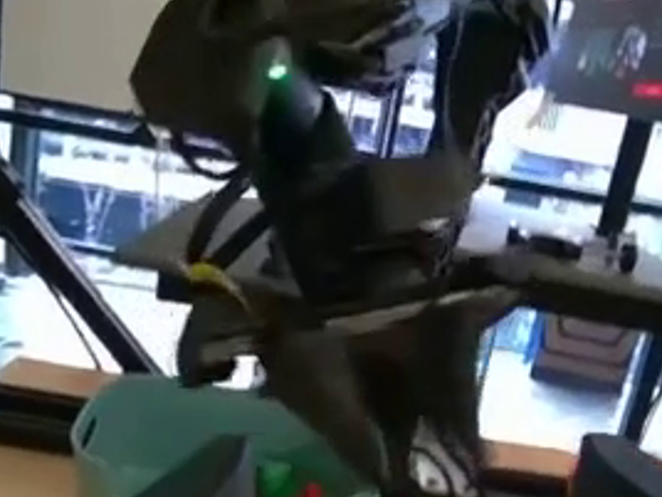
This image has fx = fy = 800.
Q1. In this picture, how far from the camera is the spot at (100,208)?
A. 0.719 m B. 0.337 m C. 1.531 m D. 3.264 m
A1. D

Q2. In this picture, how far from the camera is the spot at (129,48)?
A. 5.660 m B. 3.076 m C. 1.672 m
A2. B

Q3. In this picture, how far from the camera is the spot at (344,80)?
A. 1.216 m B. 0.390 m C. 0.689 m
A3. B

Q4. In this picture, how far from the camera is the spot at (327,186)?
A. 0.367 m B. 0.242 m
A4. A

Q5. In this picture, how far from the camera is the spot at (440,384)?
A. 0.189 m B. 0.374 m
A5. B

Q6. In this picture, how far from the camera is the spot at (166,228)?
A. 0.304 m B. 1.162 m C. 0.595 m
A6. B

